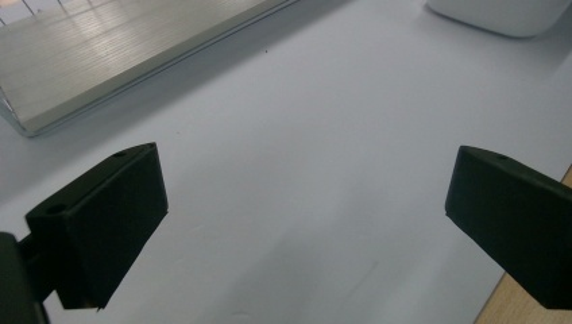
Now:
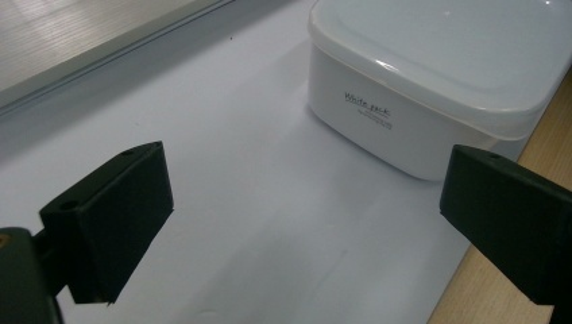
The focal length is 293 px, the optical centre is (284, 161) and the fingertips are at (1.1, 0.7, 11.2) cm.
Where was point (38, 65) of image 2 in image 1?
[94, 79]
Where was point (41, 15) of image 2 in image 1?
[98, 34]
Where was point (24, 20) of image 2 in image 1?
[84, 39]
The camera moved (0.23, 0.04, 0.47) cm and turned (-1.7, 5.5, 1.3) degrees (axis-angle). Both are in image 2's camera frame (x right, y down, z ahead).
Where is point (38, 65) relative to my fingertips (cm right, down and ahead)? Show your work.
In image 1: (94, 79)
Lens distortion: small
With the camera's turn undone = (94, 79) rotated by (1.7, -5.5, -1.3) degrees = (47, 68)
Disparity in x = 47 − 38 = 9 px, too small to triangulate
Estimated depth ≈ 19.5 cm
Right of the camera ≈ -16.6 cm
Down from the camera ≈ -6.5 cm
Offset = (right, down, depth) − fingertips = (-16.6, -6.5, 19.5) − (1.1, 0.7, 11.2) = (-17.7, -7.2, 8.3) cm
Between the fingers? no
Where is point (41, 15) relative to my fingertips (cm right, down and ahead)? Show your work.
In image 1: (98, 34)
Lens distortion: small
With the camera's turn undone = (98, 34) rotated by (1.7, -5.5, -1.3) degrees = (50, 19)
Disparity in x = 50 − 41 = 9 px, too small to triangulate
Estimated depth ≈ 23.0 cm
Right of the camera ≈ -19.3 cm
Down from the camera ≈ -11.6 cm
Offset = (right, down, depth) − fingertips = (-19.3, -11.6, 23.0) − (1.1, 0.7, 11.2) = (-20.4, -12.3, 11.8) cm
Between the fingers? no
